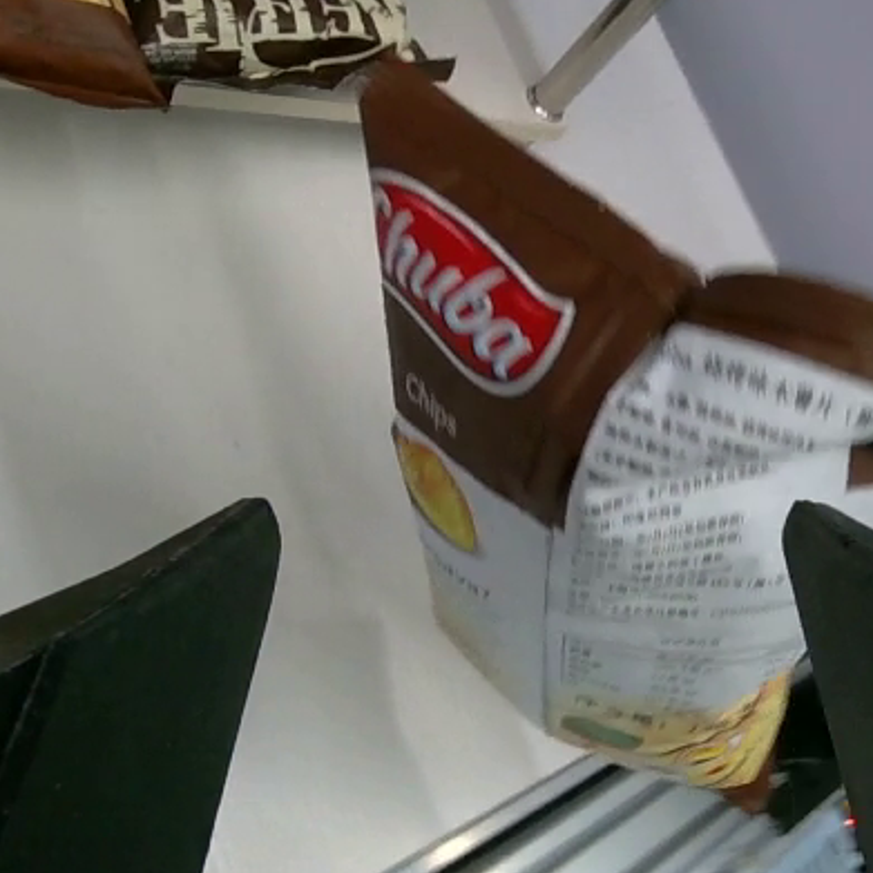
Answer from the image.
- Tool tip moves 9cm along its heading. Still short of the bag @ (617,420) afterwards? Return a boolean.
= false
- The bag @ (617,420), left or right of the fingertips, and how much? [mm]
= right 17
